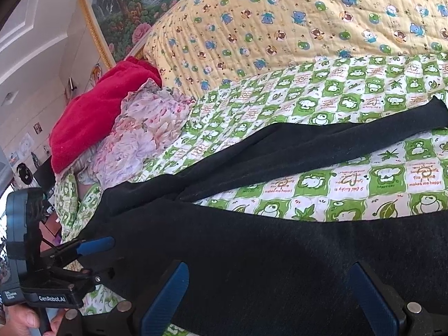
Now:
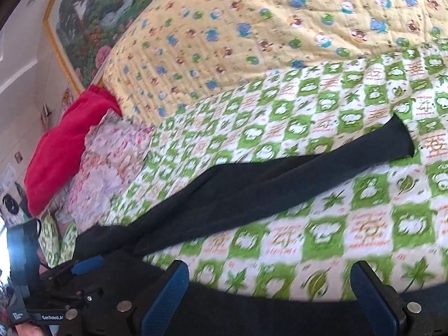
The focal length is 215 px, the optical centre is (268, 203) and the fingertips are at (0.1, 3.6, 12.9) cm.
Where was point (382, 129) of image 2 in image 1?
[425, 106]
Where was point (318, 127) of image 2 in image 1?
[367, 104]
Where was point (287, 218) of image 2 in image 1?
[350, 166]
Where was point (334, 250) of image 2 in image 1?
[397, 187]
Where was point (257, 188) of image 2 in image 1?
[320, 140]
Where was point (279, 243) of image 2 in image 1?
[347, 182]
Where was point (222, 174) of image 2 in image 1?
[280, 132]
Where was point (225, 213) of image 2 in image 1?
[289, 159]
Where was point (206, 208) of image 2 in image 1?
[266, 156]
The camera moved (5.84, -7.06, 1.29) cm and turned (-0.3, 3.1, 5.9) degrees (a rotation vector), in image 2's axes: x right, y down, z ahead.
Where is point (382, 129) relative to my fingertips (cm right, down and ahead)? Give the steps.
Match in image 1: (425, 106)
Lens distortion: too large to triangulate
Estimated depth ≈ 20.5 cm
Right of the camera ≈ 12.7 cm
Down from the camera ≈ -8.2 cm
Offset = (right, down, depth) - fingertips = (12.7, -8.2, 20.5) - (0.1, 3.6, 12.9) = (12.6, -11.8, 7.6) cm
If I closed now, would that point be between the fingertips? no
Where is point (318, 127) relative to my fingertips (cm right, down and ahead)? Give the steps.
Match in image 1: (367, 104)
Lens distortion: too large to triangulate
Estimated depth ≈ 30.1 cm
Right of the camera ≈ 7.5 cm
Down from the camera ≈ -11.3 cm
Offset = (right, down, depth) - fingertips = (7.5, -11.3, 30.1) - (0.1, 3.6, 12.9) = (7.4, -14.9, 17.2) cm
If I closed now, would that point be between the fingertips? no
